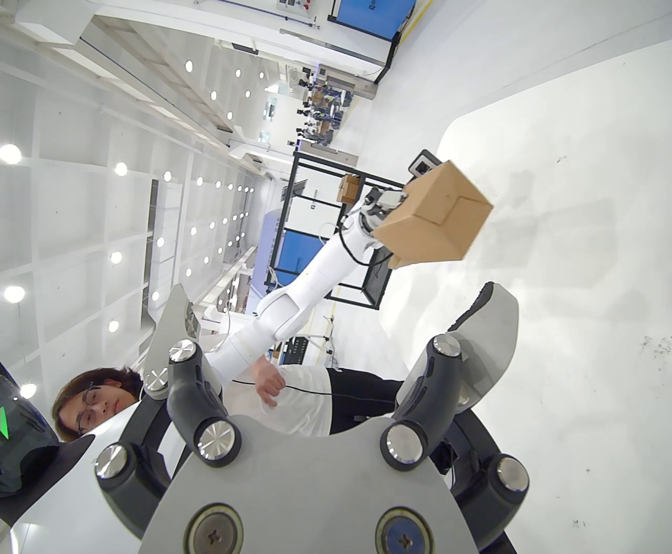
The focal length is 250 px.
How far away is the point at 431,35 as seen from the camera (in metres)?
2.65

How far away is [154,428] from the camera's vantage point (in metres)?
0.08

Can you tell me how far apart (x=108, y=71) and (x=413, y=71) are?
3.51 m

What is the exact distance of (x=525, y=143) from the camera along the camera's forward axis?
40.0 cm

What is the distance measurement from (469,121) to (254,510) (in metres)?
0.76

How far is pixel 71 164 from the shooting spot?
111.42 inches

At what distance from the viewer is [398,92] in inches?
131.28

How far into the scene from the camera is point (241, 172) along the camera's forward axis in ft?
19.99

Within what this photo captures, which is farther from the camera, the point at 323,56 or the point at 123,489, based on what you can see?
the point at 323,56

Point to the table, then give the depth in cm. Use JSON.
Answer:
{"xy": [577, 236], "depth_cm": 29.2}

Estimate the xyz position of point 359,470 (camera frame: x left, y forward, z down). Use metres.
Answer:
(-0.008, 0.053, 0.043)

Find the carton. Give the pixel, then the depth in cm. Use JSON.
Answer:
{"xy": [436, 215], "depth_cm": 26.5}

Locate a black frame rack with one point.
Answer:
(285,210)

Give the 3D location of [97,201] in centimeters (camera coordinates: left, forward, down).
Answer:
(294.5, 326.7, -92.9)

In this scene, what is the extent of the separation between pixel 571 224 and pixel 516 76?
172.7cm

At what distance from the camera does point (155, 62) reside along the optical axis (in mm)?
3373

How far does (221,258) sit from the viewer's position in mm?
6010

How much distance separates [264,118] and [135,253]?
3831 mm

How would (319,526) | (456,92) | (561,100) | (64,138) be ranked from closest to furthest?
(319,526) < (561,100) < (456,92) < (64,138)

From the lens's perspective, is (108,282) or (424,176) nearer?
(424,176)
